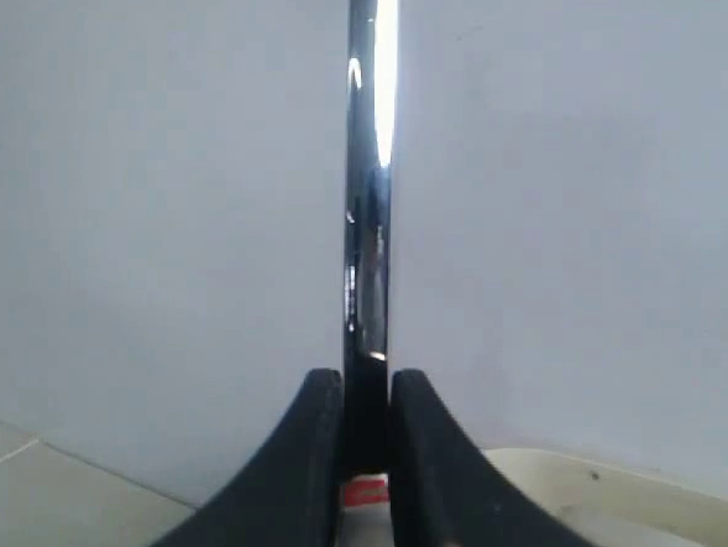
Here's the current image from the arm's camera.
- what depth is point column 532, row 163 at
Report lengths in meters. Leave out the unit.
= 0.290
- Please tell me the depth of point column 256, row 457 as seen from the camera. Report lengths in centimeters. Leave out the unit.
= 8.6
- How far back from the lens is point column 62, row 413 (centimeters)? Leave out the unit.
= 59.3
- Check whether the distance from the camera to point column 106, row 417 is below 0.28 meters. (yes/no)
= no
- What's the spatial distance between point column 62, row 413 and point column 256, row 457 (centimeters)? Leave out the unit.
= 58.6
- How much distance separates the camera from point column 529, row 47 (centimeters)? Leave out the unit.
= 27.3
